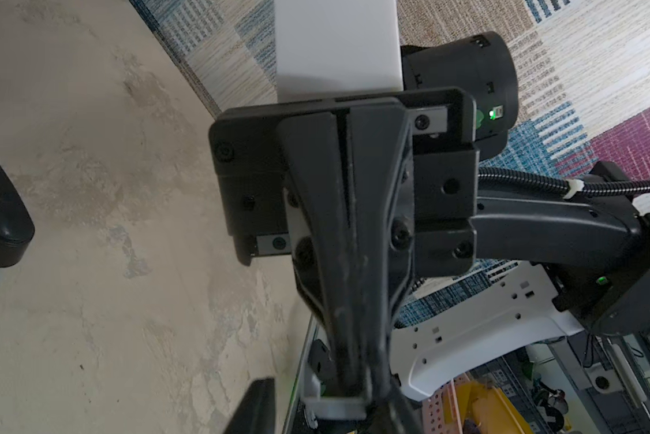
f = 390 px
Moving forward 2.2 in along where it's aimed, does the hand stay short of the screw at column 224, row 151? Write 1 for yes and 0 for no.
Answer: 1
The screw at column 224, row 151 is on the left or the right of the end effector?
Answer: Hmm, left.
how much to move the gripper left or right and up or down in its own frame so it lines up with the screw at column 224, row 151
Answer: Move the gripper 1.4 in left and 1.3 in up.
